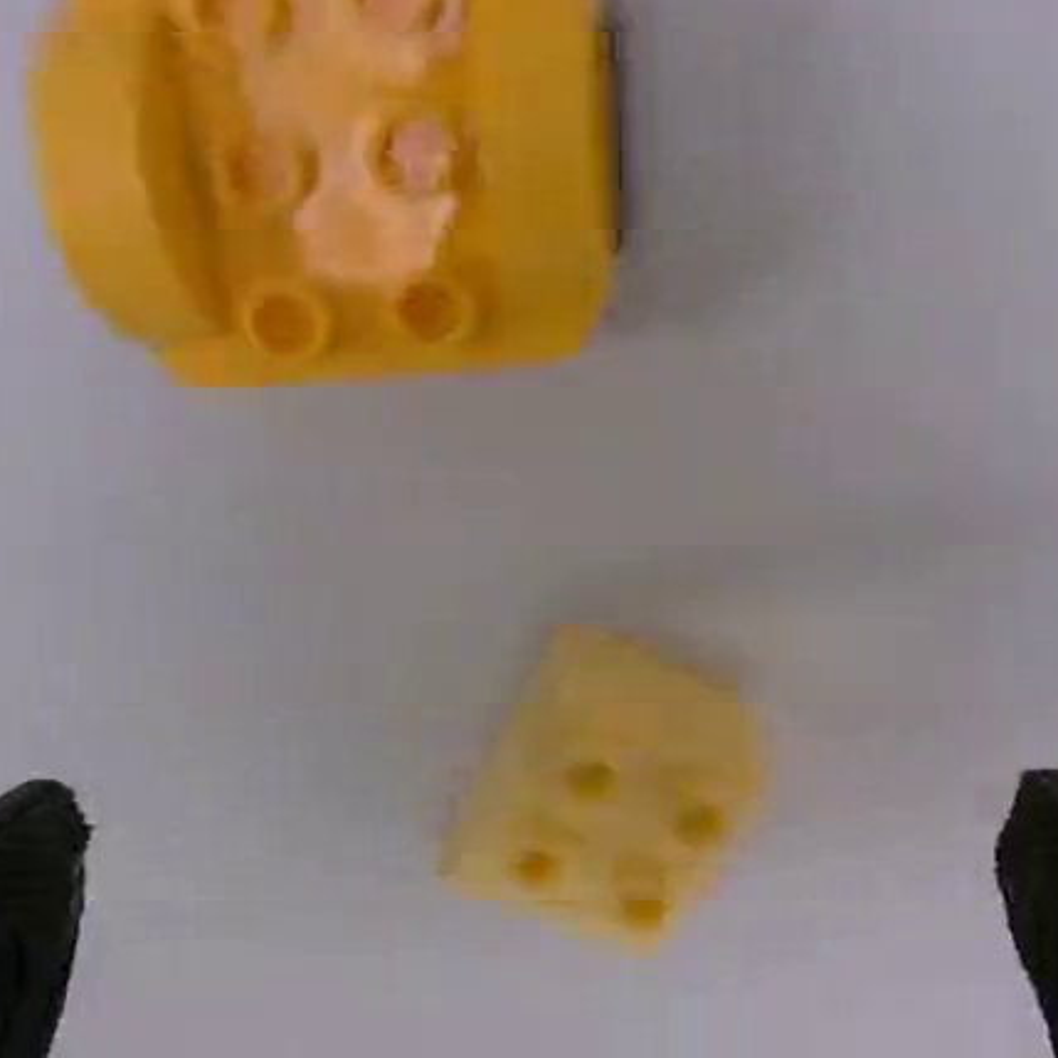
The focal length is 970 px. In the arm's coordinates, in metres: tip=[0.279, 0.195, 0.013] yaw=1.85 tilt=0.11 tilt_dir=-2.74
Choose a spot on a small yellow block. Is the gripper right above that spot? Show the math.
Small yellow block: pixel (607, 795)
Spot straight below the gripper: (554, 607)
Offset right in the picture ≈ 0.007 m
Offset up in the picture ≈ -0.020 m
Picture right, in the arm's axes = (cos(yaw), sin(yaw)) = (cos(1.85), sin(1.85)) = (-0.276, 0.961)
Picture up, in the arm's axes = (-sin(yaw), cos(yaw)) = (-0.961, -0.276)
Move = offset right · picture right + offset up · picture up = 0.007 · (-0.276, 0.961) + (-0.020) · (-0.961, -0.276) = (0.017, 0.012) m
Goal = tip + move = (0.279, 0.195) + (0.017, 0.012) = (0.296, 0.207) m
Length of the move = √(0.017² + 0.012²) = 0.021 m
Lined up (within 0.02 m)? 0.021 ≥ 0.02, so no
